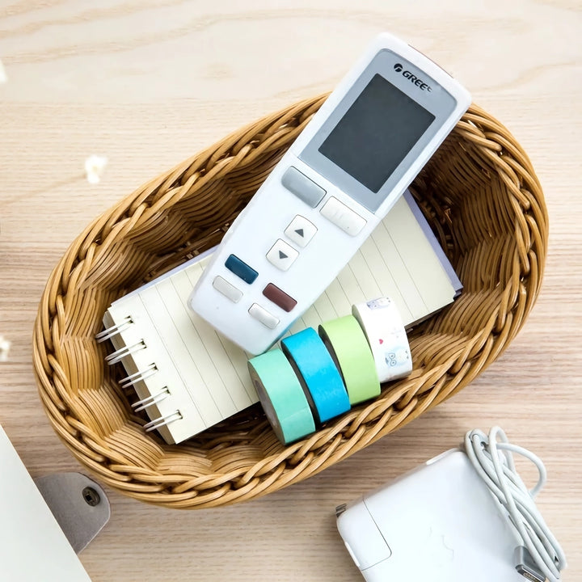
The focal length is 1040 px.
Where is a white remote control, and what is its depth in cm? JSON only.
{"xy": [327, 194], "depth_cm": 48.2}
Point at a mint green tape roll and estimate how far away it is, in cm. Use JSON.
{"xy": [281, 396], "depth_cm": 47.5}
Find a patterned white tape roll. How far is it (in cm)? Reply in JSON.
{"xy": [385, 337], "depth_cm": 48.5}
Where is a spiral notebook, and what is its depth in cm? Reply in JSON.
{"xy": [217, 366], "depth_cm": 51.5}
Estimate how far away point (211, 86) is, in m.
0.55
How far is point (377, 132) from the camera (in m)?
0.48
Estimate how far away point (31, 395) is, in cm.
54.2
